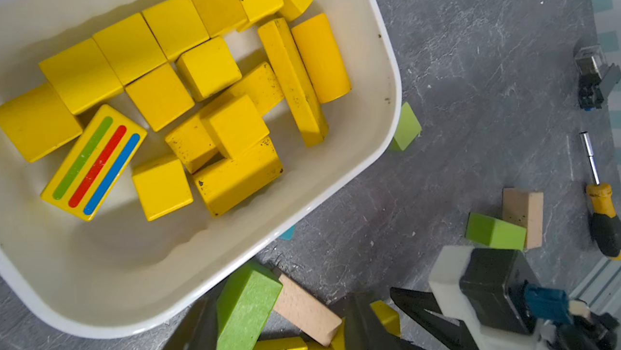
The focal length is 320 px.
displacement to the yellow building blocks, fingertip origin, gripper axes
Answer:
4.4 cm to the left / 3.0 cm up / 13.8 cm forward.
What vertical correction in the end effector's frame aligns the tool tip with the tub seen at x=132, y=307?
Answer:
6.5 cm down.
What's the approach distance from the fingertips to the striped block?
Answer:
9.3 cm.
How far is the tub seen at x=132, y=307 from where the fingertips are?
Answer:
11.4 cm.
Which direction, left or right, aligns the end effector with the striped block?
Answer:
Left.
